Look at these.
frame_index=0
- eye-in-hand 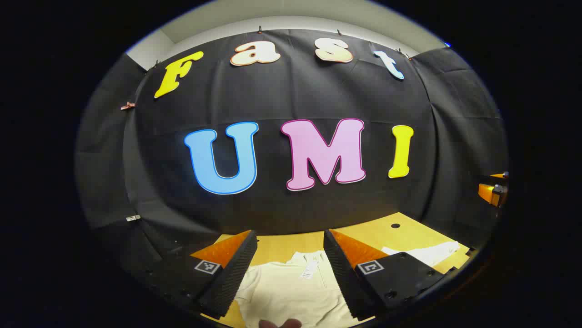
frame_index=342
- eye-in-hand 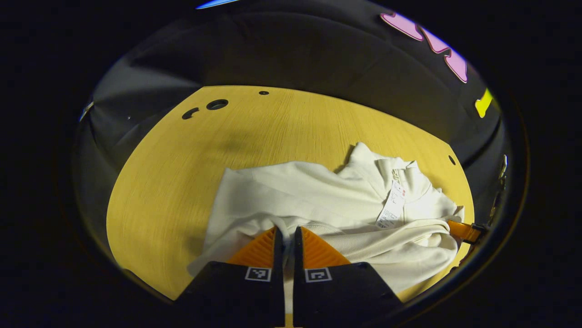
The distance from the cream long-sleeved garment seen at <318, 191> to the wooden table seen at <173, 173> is 0.225 m.
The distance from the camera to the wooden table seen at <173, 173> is 0.178 m.
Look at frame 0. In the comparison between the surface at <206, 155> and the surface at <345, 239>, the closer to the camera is the surface at <345, 239>.
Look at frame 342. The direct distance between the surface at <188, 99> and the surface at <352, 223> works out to 0.515 m.
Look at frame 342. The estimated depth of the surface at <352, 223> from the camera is 0.150 m.
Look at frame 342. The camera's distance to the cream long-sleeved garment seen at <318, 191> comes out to 0.174 m.
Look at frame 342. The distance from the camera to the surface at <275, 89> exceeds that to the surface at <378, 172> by 0.154 m.
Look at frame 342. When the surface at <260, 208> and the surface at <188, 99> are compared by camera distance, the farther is the surface at <188, 99>.
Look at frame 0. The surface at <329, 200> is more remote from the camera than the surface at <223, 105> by 0.111 m.
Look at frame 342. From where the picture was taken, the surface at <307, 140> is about 0.241 m away.
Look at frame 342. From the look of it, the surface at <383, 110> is 0.349 m from the camera.
